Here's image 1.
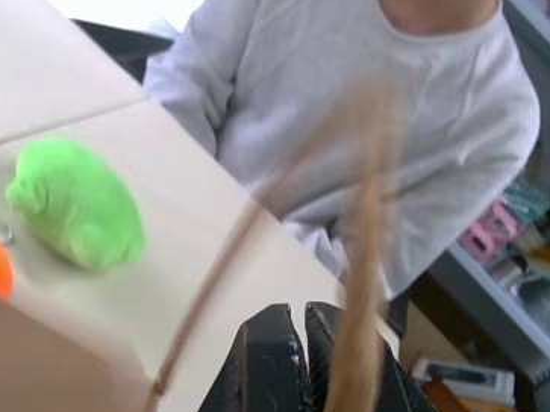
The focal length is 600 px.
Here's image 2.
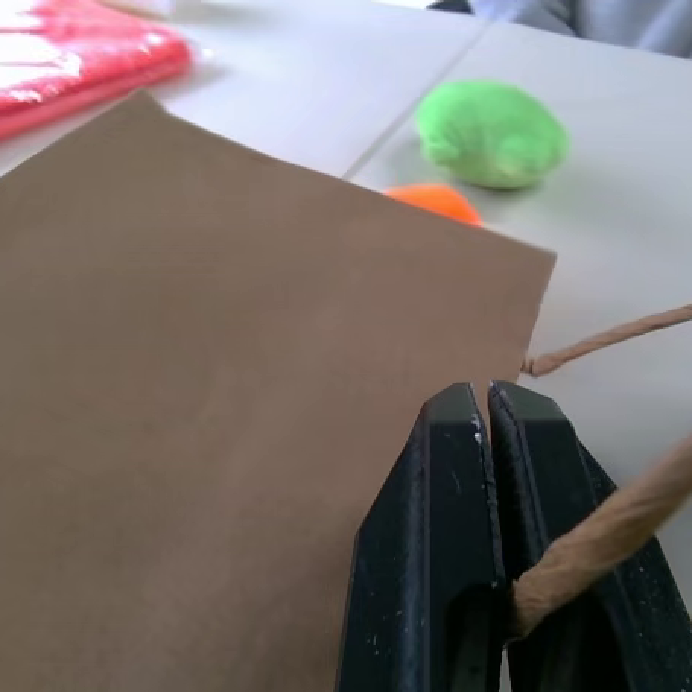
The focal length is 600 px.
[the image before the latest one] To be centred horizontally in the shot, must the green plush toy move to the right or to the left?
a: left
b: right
b: right
